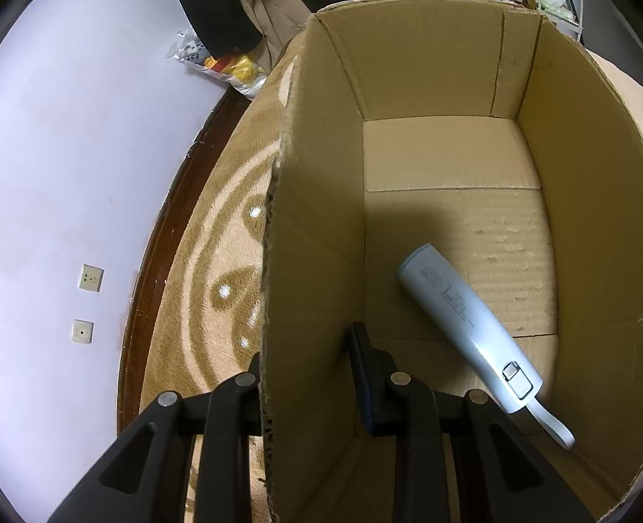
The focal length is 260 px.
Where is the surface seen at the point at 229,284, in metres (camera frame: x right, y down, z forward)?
(-0.081, 0.020, 0.219)

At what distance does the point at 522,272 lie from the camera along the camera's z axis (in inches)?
4.99

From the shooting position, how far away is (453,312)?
4.62 inches

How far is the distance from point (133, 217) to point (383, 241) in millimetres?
960

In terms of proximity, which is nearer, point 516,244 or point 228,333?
point 516,244

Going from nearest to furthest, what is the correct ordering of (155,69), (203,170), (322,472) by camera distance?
(322,472) → (155,69) → (203,170)

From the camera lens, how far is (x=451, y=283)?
121 millimetres

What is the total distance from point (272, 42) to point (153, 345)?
101.0 cm

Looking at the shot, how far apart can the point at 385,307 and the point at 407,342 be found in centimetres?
2.6

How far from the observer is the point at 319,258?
9.7cm

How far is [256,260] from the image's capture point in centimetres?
21.4

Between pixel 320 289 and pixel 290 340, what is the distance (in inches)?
1.07

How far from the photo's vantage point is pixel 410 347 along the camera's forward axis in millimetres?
144

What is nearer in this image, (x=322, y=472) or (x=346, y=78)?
(x=322, y=472)

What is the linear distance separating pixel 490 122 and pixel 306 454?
0.793 ft

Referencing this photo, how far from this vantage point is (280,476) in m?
0.06

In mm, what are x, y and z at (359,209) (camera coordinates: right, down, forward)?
(24, -32, 160)

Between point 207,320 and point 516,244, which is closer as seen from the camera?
point 516,244

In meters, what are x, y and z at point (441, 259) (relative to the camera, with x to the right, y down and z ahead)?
(0.063, -0.001, 0.127)

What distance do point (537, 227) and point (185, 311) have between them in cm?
31.0

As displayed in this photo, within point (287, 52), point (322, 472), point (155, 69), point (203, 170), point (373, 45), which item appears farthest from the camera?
point (203, 170)

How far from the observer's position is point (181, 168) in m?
0.89

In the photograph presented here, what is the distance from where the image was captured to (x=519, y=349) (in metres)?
0.10
